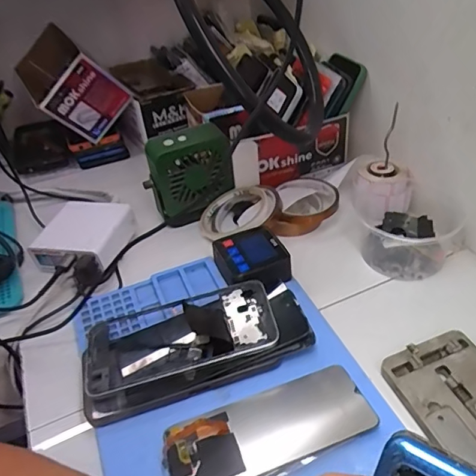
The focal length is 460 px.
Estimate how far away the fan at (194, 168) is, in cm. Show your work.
Opposite edges: (188, 127), (188, 224)
Physical span ≈ 12.0 cm
Span in pixels = 224 − 127 = 97 px
Distance from the camera = focal length × physical span / span in pixels = 460 × 12.0 / 97 = 56.9 cm
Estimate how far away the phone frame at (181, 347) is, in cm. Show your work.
Opposite edges: (82, 366), (272, 310)
Physical span ≈ 18.0 cm
Span in pixels = √((272 − 82)² + (366 − 310)²) = 198 px
Distance from the camera = focal length × physical span / span in pixels = 460 × 18.0 / 198 = 41.8 cm
